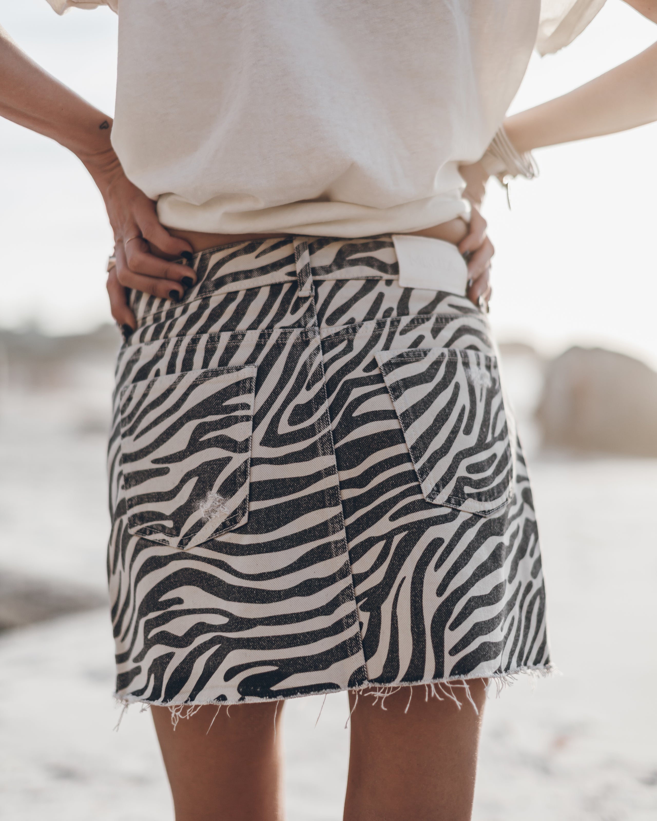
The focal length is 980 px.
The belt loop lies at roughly 84.9 centimetres from the camera.
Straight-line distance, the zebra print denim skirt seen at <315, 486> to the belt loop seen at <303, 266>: 19.1 centimetres.
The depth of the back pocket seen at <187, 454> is 84.4 centimetres.
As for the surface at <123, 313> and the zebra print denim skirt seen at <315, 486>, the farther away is the surface at <123, 313>.
